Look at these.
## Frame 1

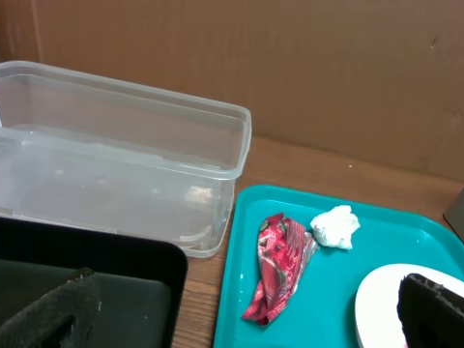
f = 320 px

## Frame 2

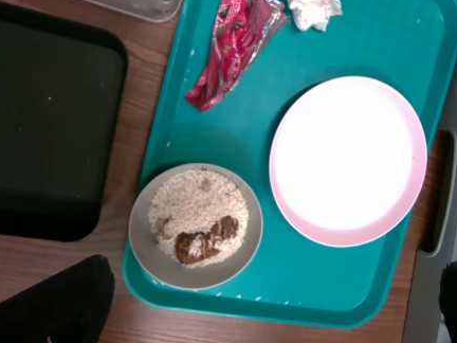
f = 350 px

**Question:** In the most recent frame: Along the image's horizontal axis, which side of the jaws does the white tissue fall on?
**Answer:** right

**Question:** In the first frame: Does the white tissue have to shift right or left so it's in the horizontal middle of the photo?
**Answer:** left

